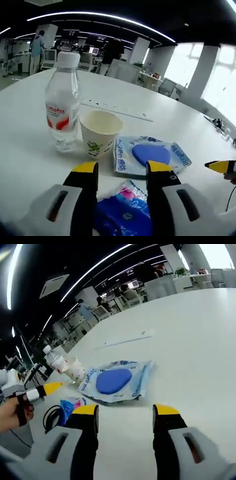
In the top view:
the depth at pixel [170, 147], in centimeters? 28.0 cm
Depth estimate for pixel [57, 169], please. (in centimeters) 14.7 cm
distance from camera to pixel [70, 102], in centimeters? 13.0 cm
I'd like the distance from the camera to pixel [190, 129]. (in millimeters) 467 mm
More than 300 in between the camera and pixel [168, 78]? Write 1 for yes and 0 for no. 0
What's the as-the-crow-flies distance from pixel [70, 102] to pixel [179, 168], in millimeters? 272 mm
